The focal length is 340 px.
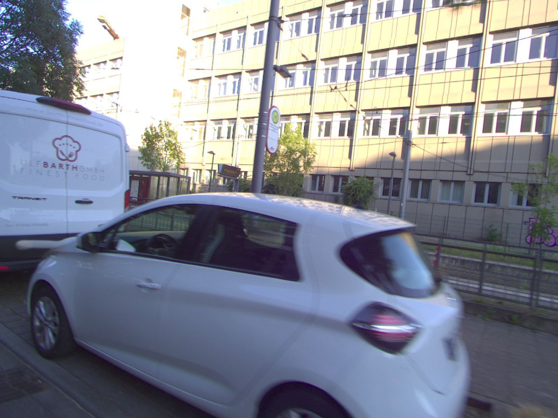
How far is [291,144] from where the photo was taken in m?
23.7

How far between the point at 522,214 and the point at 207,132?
30.2m

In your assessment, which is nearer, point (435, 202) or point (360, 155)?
point (435, 202)

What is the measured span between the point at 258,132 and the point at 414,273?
6.65 metres

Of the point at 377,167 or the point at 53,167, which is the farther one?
the point at 377,167

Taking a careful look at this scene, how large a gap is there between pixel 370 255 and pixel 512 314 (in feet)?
15.4

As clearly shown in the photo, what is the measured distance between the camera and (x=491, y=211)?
2220 centimetres

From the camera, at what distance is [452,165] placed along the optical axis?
77.9 ft

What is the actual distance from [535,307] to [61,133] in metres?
7.16

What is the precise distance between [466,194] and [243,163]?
20.5m

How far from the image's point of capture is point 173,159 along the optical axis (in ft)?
104

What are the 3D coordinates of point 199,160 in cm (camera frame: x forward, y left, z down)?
(3886, 877, -523)

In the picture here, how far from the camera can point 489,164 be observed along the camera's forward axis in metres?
22.4

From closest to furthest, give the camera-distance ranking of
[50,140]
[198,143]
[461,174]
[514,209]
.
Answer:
[50,140]
[514,209]
[461,174]
[198,143]

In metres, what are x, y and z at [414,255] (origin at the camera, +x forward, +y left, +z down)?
(2.42, -0.98, 0.32)

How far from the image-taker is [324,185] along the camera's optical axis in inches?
1169

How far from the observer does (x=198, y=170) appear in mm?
39241

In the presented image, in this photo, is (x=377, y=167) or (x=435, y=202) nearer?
(x=435, y=202)

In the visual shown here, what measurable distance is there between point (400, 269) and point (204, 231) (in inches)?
55.8

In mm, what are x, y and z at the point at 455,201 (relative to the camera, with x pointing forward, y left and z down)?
(23730, -12502, -487)

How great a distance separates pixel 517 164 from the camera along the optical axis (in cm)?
2146

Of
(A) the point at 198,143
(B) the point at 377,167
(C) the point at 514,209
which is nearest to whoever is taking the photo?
(C) the point at 514,209

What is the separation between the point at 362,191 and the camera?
2464cm
